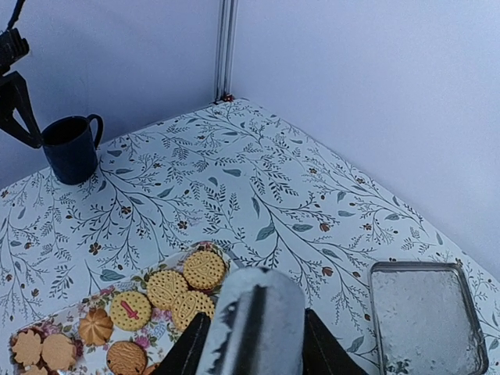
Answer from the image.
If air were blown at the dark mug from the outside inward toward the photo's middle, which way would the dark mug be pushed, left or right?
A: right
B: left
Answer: A
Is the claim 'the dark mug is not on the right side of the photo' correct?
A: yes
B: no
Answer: A
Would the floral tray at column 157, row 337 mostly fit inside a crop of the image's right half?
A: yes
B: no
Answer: B
